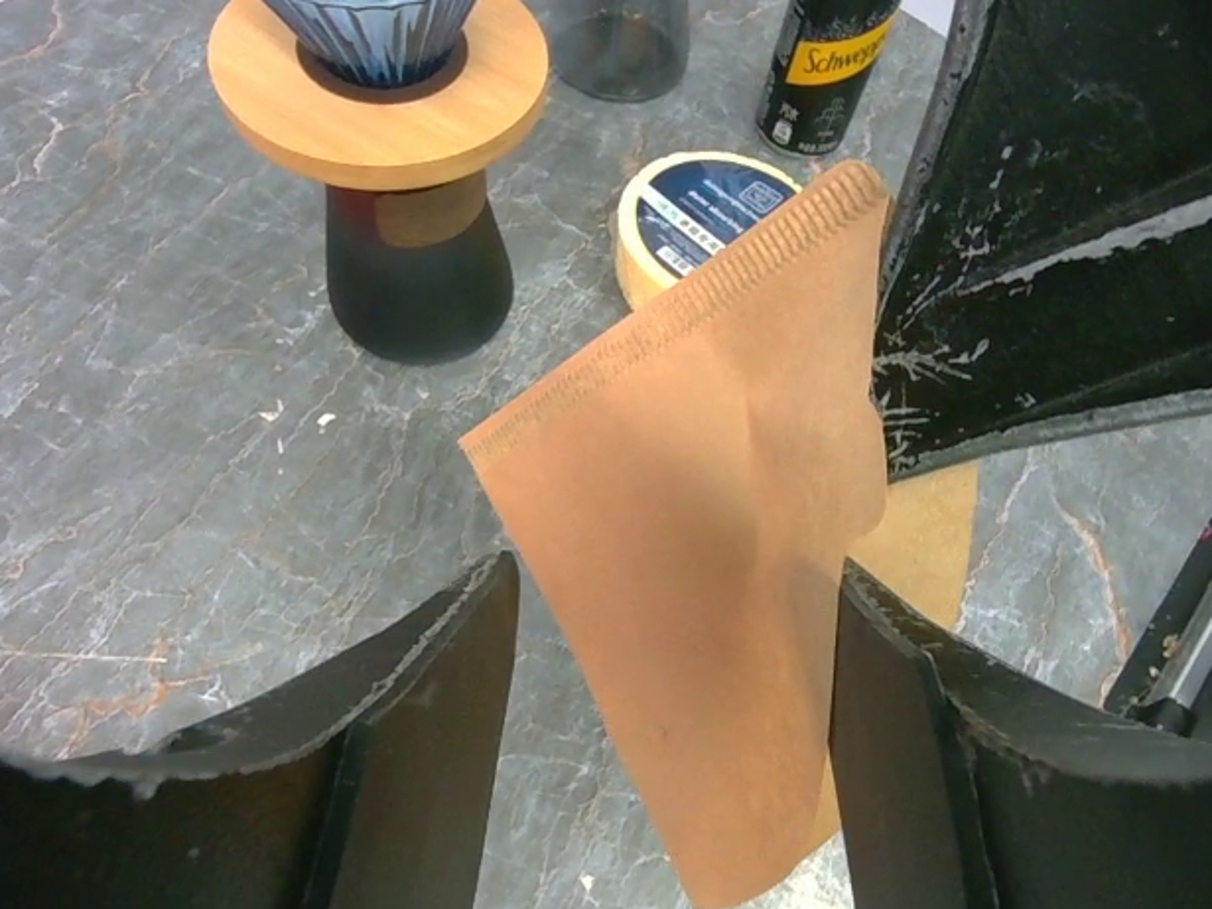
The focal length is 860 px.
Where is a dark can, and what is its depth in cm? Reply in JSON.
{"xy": [810, 42], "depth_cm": 45.2}
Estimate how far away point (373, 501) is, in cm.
38.1
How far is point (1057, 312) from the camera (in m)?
0.112
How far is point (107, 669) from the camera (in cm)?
33.3
